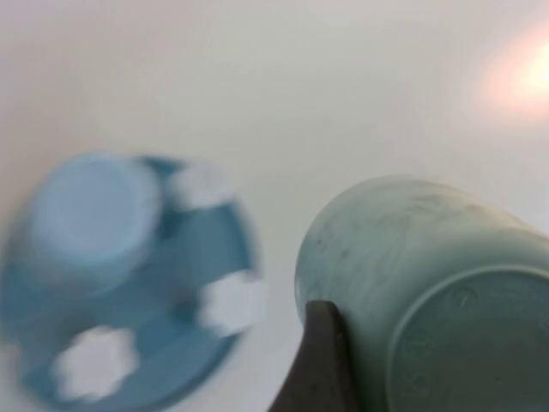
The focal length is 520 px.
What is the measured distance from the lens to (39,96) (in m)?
0.412

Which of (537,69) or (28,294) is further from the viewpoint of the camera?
(537,69)

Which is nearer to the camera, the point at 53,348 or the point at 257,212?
the point at 53,348

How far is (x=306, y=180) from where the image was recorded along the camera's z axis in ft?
1.523

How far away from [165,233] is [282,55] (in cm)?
19.8

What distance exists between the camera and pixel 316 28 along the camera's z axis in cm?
49.5

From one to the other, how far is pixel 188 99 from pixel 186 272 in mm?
149

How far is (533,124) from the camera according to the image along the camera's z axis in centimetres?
55.4

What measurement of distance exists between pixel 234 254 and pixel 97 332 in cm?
12.0

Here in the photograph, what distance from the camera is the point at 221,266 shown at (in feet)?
1.392

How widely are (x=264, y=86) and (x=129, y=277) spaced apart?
0.206 m

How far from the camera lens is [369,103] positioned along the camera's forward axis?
0.498m

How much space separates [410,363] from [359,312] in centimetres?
1.4

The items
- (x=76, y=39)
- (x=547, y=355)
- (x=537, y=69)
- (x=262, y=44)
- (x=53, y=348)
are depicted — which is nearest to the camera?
(x=547, y=355)

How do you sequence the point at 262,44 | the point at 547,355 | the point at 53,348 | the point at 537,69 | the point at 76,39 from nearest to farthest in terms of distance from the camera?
the point at 547,355 → the point at 53,348 → the point at 76,39 → the point at 262,44 → the point at 537,69

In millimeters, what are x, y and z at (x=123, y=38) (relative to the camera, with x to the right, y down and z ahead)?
(-124, -148, 440)

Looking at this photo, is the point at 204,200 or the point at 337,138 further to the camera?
the point at 337,138

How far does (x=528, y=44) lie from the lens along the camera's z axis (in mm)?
570

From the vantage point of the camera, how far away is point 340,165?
0.477 metres

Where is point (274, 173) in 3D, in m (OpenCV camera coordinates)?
(0.002, -0.035, 0.456)

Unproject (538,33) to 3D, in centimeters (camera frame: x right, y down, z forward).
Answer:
(29.5, -19.8, 57.6)

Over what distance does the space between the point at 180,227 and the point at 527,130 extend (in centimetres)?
38.0

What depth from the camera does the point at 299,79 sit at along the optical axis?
481mm
